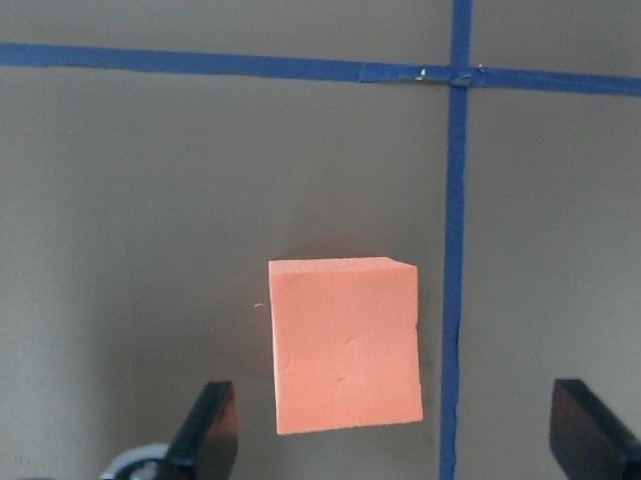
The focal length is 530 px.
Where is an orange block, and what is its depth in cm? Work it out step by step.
Pixel: (343, 312)
Opposite edges: (274, 347), (417, 342)
Size in the image = sqrt((417 - 274)^2 + (347 - 342)^2) = 143 px
True size: about 5.5 cm
Distance = focal length * true size / size in the image = 530 * 5.5 / 143 = 20.4 cm
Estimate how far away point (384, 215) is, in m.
0.26
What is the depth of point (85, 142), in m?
0.24
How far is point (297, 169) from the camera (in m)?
0.25
